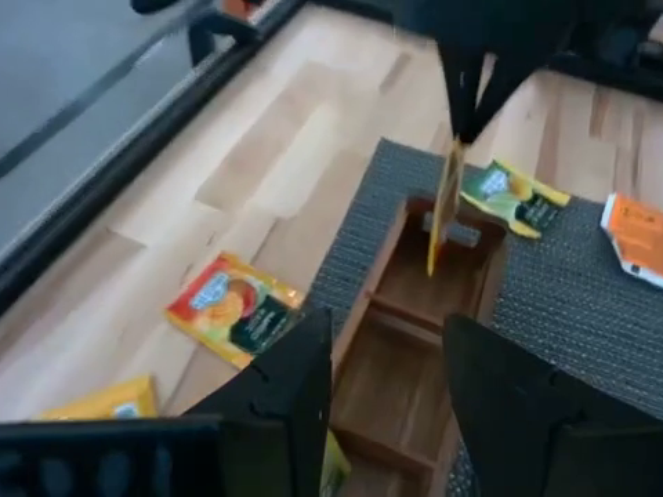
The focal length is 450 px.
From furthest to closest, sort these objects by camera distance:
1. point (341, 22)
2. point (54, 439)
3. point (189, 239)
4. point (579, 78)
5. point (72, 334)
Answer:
point (341, 22)
point (579, 78)
point (189, 239)
point (72, 334)
point (54, 439)

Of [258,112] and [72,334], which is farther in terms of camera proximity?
[258,112]

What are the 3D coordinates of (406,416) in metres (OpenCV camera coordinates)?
(0.047, 0.104, 0.273)

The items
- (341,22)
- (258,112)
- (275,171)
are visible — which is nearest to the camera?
(275,171)

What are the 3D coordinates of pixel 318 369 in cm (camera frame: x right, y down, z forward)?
(-0.2, 2.2, 8.1)

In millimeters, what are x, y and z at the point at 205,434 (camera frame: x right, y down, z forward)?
(-10, 15, 36)

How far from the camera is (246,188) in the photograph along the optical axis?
0.38m

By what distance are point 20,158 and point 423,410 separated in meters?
1.75

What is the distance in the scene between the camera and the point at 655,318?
0.32 m

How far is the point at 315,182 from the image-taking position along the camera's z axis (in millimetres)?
390

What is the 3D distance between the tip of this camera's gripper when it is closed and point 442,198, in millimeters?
128

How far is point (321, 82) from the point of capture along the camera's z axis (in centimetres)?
47.2

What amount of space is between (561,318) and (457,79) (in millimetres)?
211

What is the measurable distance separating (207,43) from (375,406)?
16.32 inches

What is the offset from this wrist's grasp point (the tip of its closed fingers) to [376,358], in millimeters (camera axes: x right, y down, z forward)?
(14, 52, 185)

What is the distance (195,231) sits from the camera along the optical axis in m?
0.36

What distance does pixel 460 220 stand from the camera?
297 mm

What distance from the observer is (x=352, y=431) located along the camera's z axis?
0.775ft

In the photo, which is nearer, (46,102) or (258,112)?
(258,112)

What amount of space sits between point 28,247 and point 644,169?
53.1cm

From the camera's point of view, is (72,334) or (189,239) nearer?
(72,334)

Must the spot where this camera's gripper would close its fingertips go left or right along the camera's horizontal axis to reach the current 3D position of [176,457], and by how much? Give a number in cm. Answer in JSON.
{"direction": "left", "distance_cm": 2.8}

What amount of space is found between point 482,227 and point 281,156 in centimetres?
19.6

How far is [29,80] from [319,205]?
6.396 feet

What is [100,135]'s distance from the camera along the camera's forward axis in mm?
1632

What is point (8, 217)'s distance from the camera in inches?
55.72

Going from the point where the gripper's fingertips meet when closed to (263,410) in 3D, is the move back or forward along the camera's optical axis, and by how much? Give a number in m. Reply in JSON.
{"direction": "back", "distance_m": 0.047}
